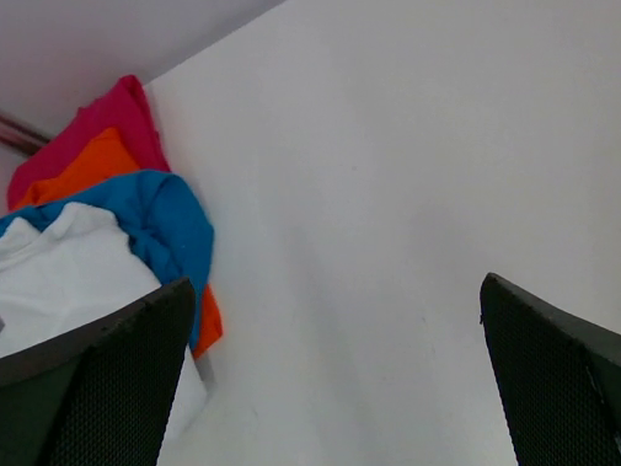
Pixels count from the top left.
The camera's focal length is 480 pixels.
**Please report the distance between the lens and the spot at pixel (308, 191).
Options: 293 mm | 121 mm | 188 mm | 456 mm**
456 mm

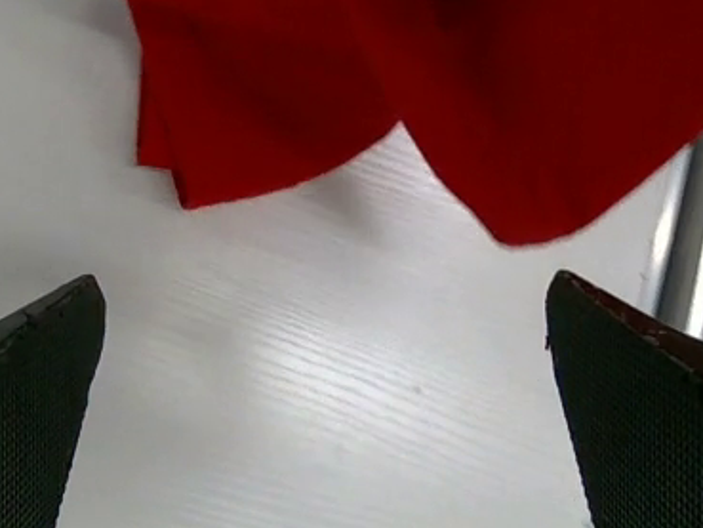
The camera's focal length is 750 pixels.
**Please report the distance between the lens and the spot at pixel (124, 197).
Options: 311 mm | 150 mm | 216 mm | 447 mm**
311 mm

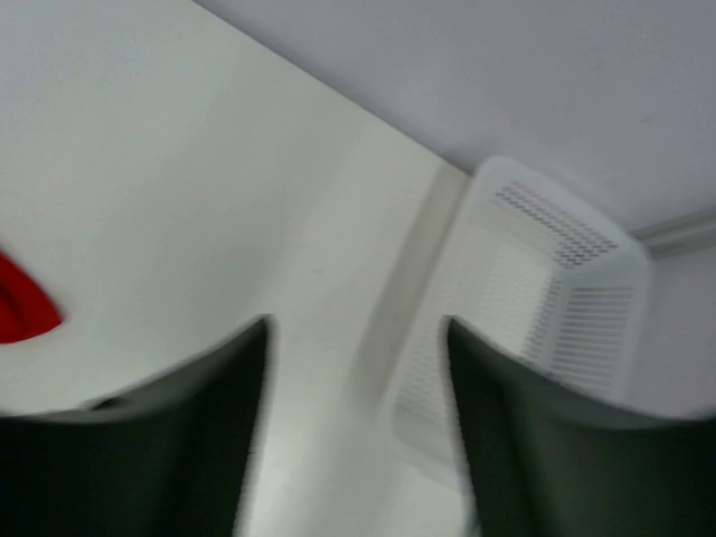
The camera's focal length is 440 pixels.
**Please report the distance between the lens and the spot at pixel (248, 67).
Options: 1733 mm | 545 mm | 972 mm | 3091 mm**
545 mm

